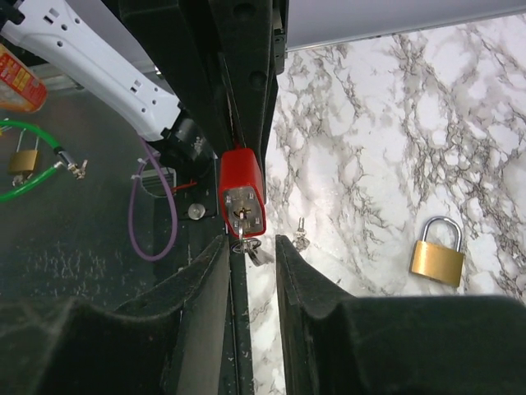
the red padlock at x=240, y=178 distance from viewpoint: 14.5 cm.
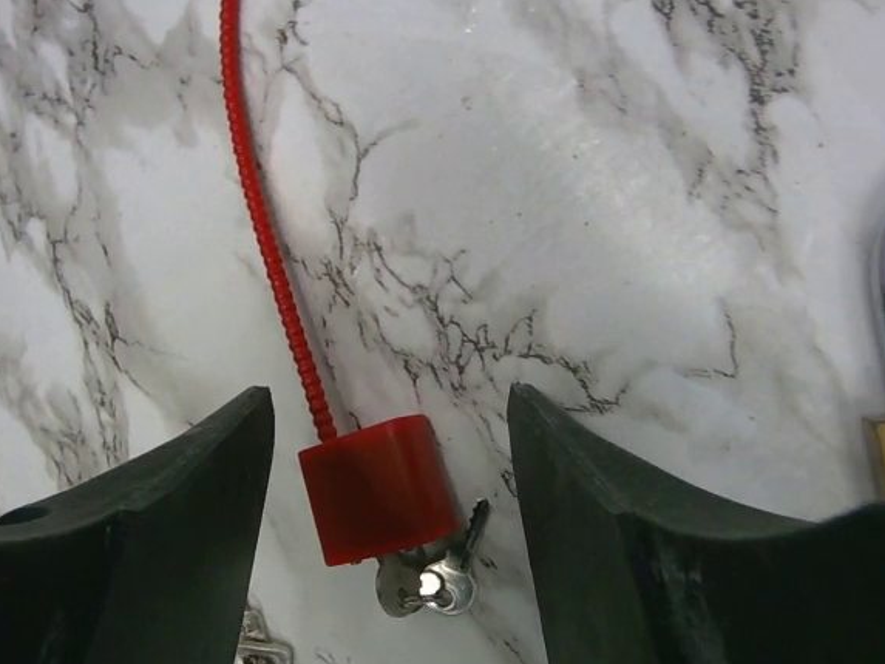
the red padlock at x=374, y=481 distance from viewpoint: 14.8 cm.
